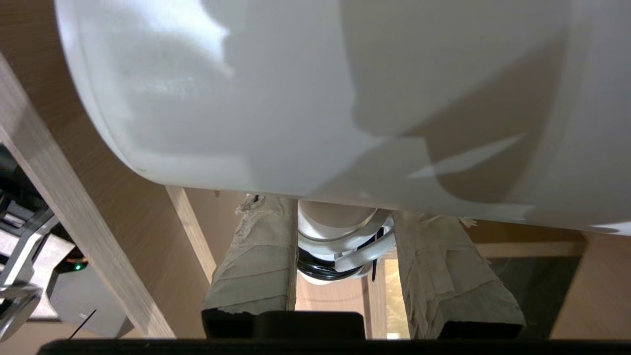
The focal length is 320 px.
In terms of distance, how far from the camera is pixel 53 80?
198 mm

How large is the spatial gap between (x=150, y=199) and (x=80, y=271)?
1.613ft

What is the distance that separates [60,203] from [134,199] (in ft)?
0.191

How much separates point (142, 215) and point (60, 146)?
0.289 ft

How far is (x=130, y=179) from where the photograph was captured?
0.261m

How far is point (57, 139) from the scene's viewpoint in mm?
201

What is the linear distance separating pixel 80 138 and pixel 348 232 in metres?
0.203

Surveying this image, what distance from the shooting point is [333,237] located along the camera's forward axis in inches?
5.25

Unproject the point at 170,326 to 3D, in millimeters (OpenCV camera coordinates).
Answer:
(-137, 138, 294)

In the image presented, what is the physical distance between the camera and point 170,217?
1.012ft

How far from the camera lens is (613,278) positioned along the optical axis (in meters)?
0.259

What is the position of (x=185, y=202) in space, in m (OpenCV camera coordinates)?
(-0.131, 0.024, 0.314)

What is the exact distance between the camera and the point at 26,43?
0.184 m

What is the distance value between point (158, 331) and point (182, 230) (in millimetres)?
95

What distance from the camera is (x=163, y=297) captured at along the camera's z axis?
288 millimetres

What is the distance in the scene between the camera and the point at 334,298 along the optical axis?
52.9cm

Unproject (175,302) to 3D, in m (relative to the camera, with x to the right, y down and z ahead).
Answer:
(-0.137, 0.120, 0.304)

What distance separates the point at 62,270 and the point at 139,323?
50.7 centimetres
